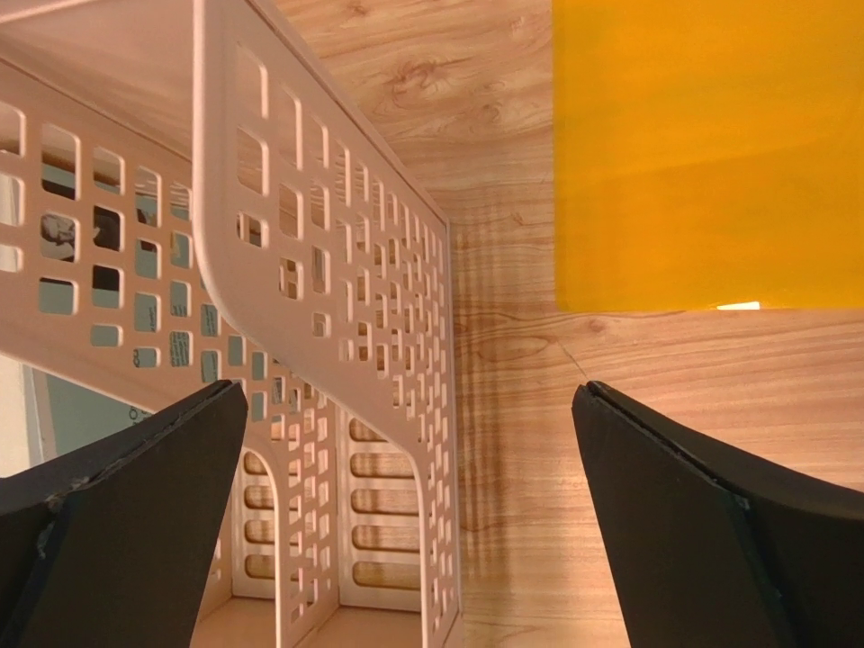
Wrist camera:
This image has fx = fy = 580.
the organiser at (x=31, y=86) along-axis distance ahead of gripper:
3.2 inches
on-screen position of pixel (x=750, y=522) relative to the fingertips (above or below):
below
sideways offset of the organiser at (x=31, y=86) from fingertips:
left 4.4 inches
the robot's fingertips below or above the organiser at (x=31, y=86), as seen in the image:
below
